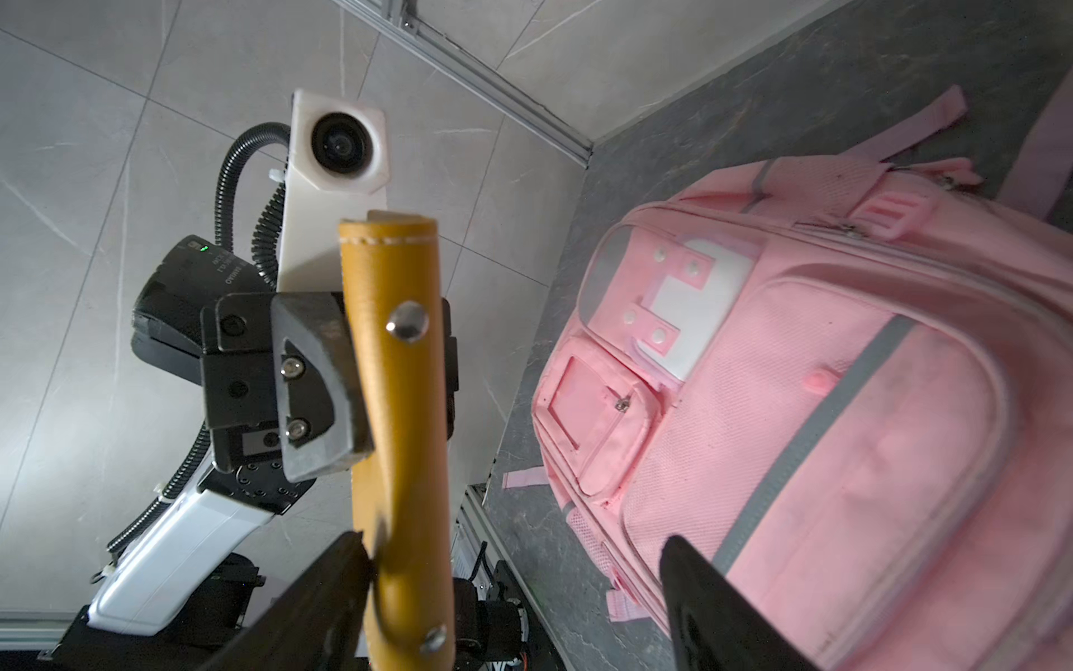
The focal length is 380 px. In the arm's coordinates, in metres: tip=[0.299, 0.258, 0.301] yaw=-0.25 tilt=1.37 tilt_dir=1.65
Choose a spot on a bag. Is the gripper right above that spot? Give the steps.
Bag: at (802, 399)
Spot straight below the gripper: (510, 550)
Error right in the image ≈ 0.019 m
Error up in the image ≈ 0.097 m
Image right, in the arm's axes = (cos(yaw), sin(yaw)) = (cos(-0.25), sin(-0.25)) = (0.969, -0.247)
Image up, in the arm's axes = (-sin(yaw), cos(yaw)) = (0.247, 0.969)
Move = error right · image right + error up · image up = 0.019 · (0.969, -0.247) + 0.097 · (0.247, 0.969) = (0.042, 0.089) m
New position = tip + move = (0.299, 0.258) + (0.042, 0.089) = (0.341, 0.347) m
Length of the move = √(0.042² + 0.089²) = 0.098 m
Lined up (within 0.02 m)? 0.098 ≥ 0.02, so no
